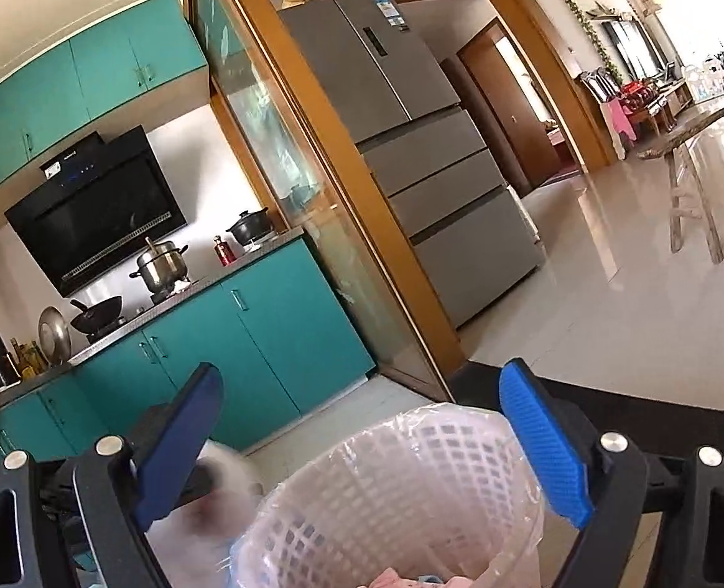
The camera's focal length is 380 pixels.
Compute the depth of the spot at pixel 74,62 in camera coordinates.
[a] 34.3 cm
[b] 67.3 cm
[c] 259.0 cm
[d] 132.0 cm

[d] 132.0 cm

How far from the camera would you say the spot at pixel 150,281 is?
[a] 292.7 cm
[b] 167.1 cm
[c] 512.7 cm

[b] 167.1 cm

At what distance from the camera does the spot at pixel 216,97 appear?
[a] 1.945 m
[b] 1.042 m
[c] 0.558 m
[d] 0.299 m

[a] 1.945 m

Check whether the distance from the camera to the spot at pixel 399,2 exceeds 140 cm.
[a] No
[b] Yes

[b] Yes

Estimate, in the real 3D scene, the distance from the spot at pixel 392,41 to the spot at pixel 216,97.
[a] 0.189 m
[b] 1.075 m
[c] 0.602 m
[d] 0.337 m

[b] 1.075 m

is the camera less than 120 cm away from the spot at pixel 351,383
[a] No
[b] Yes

[a] No

